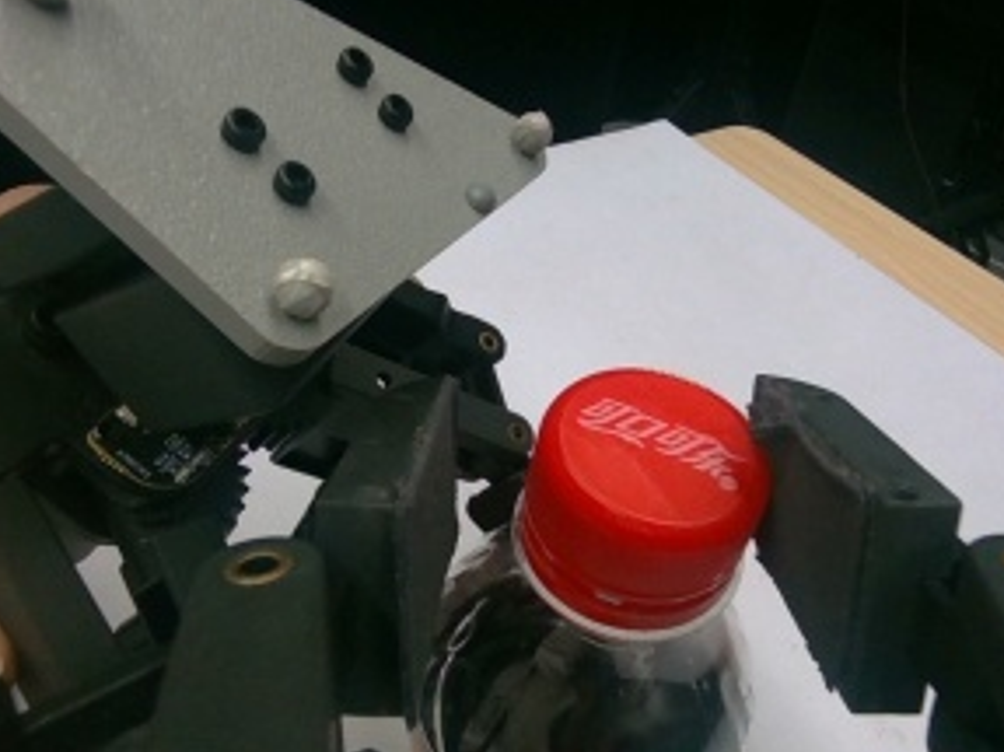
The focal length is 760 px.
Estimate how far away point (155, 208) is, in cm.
8.1
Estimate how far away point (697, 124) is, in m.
1.524
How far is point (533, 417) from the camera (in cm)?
35.9
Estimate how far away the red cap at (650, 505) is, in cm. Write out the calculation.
Real size ≈ 2.7 cm
Edges: (532, 466), (748, 538)
Size in pixels = √((748 − 532)² + (538 − 466)²) = 228 px
Depth = focal length × real size ÷ size in pixels = 760 × 2.7 ÷ 228 = 9.0 cm
